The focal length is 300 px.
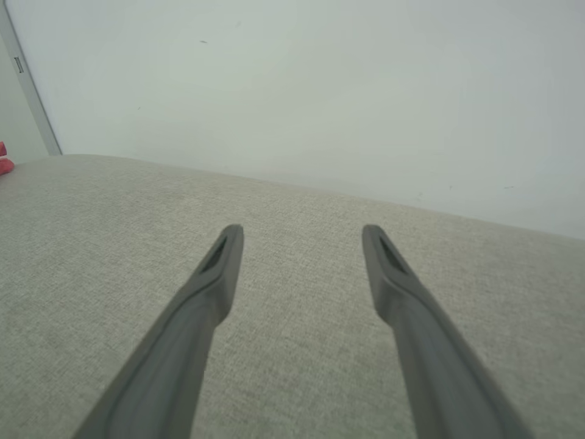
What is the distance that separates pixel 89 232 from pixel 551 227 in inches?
21.22

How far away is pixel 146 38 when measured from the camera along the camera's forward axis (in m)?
0.551

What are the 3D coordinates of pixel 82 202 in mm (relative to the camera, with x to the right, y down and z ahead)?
(-219, -18, 311)

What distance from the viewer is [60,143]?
0.864 meters

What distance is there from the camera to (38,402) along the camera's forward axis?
0.426 feet

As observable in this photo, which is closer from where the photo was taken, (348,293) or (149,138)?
(348,293)

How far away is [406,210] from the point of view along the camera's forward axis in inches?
11.40

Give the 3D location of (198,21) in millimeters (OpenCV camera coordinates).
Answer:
(-155, -329, 485)

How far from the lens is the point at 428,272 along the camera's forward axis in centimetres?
19.5

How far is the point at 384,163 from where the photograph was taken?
17.81 inches

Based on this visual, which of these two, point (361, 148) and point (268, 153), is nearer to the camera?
point (361, 148)

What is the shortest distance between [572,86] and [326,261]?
0.358 metres

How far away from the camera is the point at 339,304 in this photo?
173mm

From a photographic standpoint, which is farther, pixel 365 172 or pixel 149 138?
pixel 149 138

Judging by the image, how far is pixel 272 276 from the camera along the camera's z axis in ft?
0.645

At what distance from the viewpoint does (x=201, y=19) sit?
0.482 meters

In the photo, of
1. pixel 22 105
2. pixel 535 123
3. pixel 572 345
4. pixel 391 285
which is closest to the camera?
pixel 391 285

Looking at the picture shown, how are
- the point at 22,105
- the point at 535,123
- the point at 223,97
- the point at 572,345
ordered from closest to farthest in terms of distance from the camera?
the point at 572,345
the point at 535,123
the point at 223,97
the point at 22,105

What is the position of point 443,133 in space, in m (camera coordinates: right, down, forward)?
(0.206, -0.117, 0.397)

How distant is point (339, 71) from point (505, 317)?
37.8 centimetres

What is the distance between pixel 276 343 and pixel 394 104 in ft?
1.220

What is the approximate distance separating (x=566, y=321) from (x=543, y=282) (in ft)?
0.117

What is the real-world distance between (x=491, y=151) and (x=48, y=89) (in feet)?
3.342
